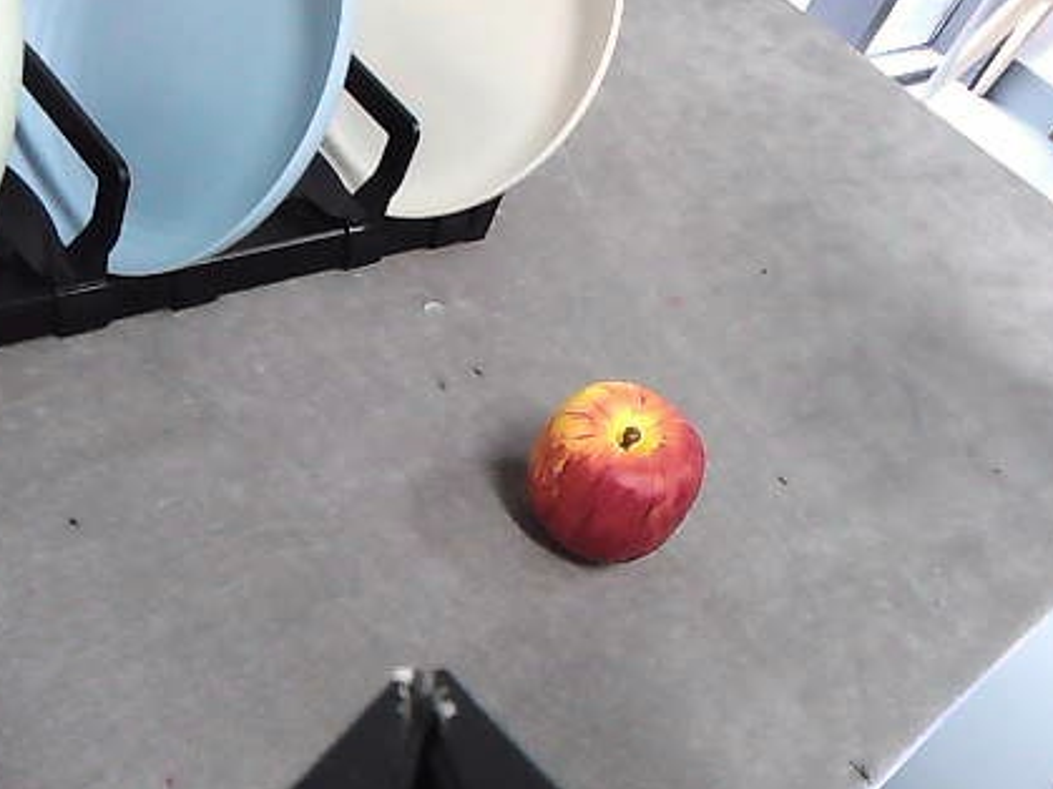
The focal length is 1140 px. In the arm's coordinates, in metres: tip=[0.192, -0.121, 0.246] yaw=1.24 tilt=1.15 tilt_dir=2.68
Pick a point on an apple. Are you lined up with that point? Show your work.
Apple: pixel (619, 471)
Where the gripper would land, going straight down: below the picture
Offset right in the picture ~ 0.134 m
Offset up in the picture ~ 0.248 m
Picture right, in the arm's axes = (cos(yaw), sin(yaw)) = (cos(1.24), sin(1.24)) = (0.325, 0.946)
Picture up, in the arm's axes = (-sin(yaw), cos(yaw)) = (-0.946, 0.325)
Move = offset right * picture right + offset up * picture up = 0.134 * (0.325, 0.946) + 0.248 * (-0.946, 0.325) = (-0.191, 0.207) m
Target = tip + move = (0.192, -0.121) + (-0.191, 0.207) = (0.001, 0.086) m
Length of the move = sqrt((-0.191)**2 + 0.207**2) = 0.282 m
Lined up (within 0.02 m)? 0.282 >= 0.02, so no
